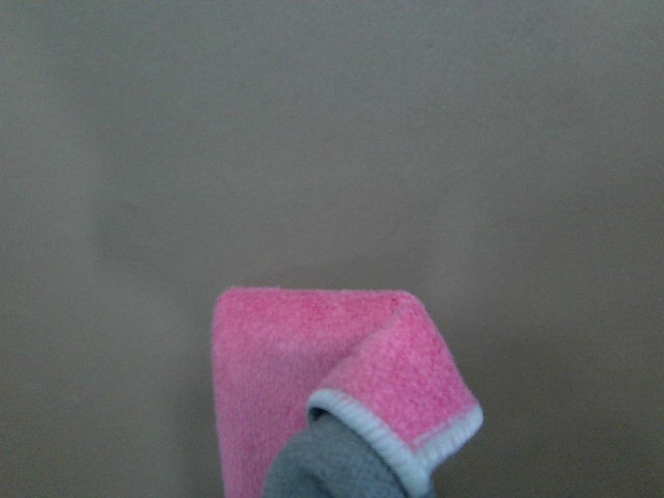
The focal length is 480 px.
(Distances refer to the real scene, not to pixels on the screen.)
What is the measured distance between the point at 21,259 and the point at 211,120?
0.106 meters

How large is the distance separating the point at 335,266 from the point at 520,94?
3.85 inches

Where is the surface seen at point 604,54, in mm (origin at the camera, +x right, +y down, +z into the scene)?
(100, -71, 177)

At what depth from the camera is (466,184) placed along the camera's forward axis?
190 millimetres

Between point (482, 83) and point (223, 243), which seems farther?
point (223, 243)

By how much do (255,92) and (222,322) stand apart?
0.093 metres

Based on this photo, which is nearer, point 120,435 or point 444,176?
point 444,176

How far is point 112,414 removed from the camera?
0.225 meters

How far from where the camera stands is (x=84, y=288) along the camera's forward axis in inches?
8.28

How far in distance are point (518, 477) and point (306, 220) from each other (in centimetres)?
15.3

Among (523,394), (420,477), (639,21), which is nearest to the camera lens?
(420,477)

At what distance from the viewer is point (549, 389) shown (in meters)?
0.209

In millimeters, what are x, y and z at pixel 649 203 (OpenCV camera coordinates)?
(125, -17, 188)

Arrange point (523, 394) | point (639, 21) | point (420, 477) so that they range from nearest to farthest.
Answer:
point (420, 477), point (639, 21), point (523, 394)

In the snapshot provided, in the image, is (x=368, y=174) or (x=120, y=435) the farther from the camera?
(x=120, y=435)

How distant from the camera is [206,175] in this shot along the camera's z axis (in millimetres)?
195

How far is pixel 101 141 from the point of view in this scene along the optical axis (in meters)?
0.194

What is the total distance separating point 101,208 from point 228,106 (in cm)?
7.0

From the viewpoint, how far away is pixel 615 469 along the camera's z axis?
0.216 metres

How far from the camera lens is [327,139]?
0.189m

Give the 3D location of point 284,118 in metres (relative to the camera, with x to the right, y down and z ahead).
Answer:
(-0.019, -0.051, 0.188)

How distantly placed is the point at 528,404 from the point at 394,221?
101 millimetres

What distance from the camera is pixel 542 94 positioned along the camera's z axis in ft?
0.594
